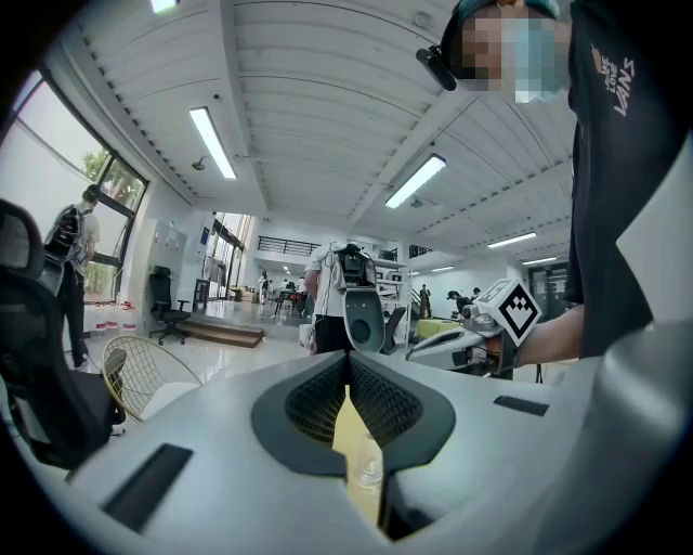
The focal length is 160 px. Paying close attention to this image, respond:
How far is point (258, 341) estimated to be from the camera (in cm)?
274.7

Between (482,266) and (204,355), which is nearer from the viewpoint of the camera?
(204,355)

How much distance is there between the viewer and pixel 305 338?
3.062 meters

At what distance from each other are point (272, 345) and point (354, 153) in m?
3.509

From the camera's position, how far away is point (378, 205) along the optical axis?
10.884ft

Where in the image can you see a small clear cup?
(368, 469)

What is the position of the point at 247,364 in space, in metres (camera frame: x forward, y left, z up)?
(1.860, 1.373, -1.226)

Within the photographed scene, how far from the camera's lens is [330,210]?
373.0cm

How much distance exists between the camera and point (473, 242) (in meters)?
4.285

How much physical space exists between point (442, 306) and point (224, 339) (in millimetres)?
5862

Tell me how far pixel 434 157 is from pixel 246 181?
318.1cm

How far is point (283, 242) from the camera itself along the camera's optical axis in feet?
16.847

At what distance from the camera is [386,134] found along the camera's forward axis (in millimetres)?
1651

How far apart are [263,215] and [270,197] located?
52.2 cm

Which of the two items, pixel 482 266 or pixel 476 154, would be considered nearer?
pixel 476 154

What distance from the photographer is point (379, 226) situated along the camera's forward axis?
166.93 inches

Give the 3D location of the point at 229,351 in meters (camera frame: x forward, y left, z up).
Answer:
(2.091, 1.865, -1.205)

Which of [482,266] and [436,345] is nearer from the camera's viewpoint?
[436,345]
